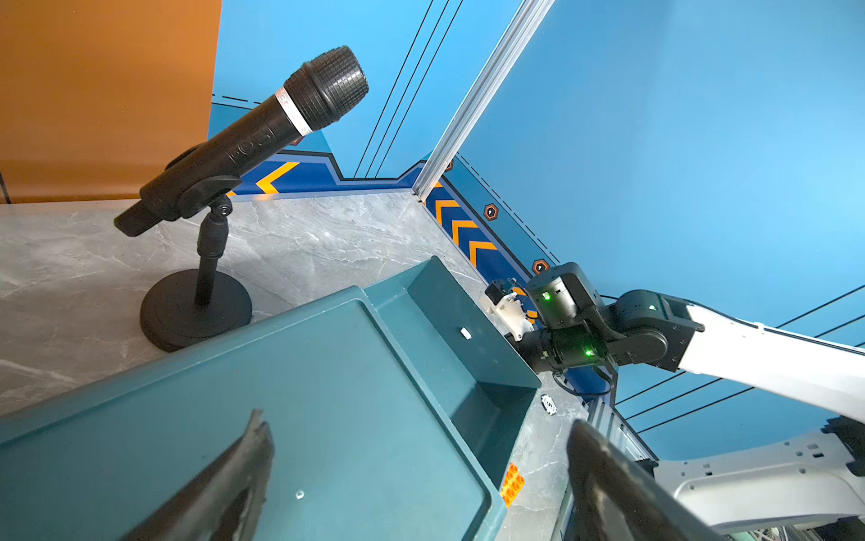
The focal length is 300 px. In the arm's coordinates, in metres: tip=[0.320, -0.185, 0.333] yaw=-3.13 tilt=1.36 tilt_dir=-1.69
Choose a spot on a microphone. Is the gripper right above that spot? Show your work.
Microphone: pixel (243, 140)
Where the gripper would land: (323, 511)
Offset right in the image: about -0.129 m
Offset up in the image: about 0.204 m
Image right, in the arm's axes = (cos(yaw), sin(yaw)) = (cos(-3.13), sin(-3.13)) = (-1.000, -0.012)
Image up, in the arm's axes = (-sin(yaw), cos(yaw)) = (0.012, -1.000)
Move = offset right * image right + offset up * image up = -0.129 * (-1.000, -0.012) + 0.204 * (0.012, -1.000) = (0.131, -0.202) m
Target = tip + move = (0.320, -0.185) + (0.131, -0.202) = (0.451, -0.387) m
Distance to move = sqrt(0.131^2 + (-0.202)^2) = 0.241 m
Lined up (within 0.02 m)? 0.241 >= 0.02, so no
